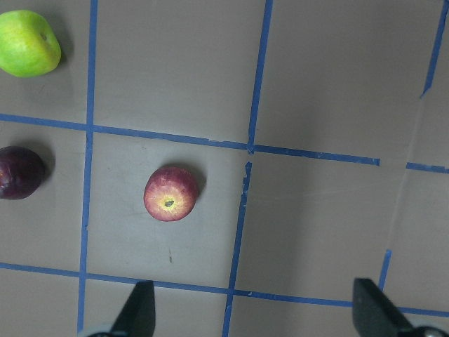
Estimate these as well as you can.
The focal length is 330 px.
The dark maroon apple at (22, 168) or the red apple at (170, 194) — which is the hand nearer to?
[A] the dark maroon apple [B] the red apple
[B] the red apple
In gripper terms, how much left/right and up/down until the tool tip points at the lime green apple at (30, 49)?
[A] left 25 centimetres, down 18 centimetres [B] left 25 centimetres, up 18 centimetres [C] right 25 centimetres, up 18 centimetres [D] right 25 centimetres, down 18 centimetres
[B] left 25 centimetres, up 18 centimetres
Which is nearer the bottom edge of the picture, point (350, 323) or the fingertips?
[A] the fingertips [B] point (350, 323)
[B] point (350, 323)
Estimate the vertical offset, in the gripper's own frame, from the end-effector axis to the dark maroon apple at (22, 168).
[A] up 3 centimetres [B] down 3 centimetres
[A] up 3 centimetres
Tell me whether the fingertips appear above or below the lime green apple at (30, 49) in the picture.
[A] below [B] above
[A] below
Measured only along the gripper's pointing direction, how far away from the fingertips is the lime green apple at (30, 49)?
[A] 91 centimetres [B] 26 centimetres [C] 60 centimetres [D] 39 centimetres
[B] 26 centimetres
